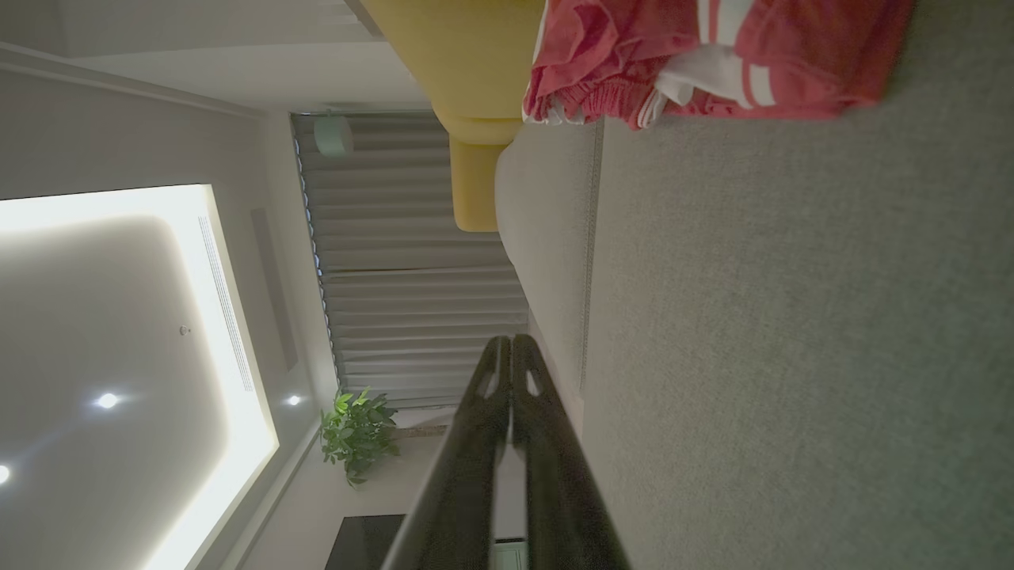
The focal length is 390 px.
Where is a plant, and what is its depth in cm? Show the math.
Position in the image: (356, 432)
Endpoints: (324, 459), (386, 407)
Apparent size = sqrt((386 - 324)^2 + (459 - 407)^2) = 81 px
Real size ≈ 69.7 cm
Depth = focal length * real size / apparent size = 390 * 69.7 / 81 = 335.6 cm
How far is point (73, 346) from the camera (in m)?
1.719
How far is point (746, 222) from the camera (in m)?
0.160
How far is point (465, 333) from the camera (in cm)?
407.0
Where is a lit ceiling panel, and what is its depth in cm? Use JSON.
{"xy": [102, 317], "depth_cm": 192.8}
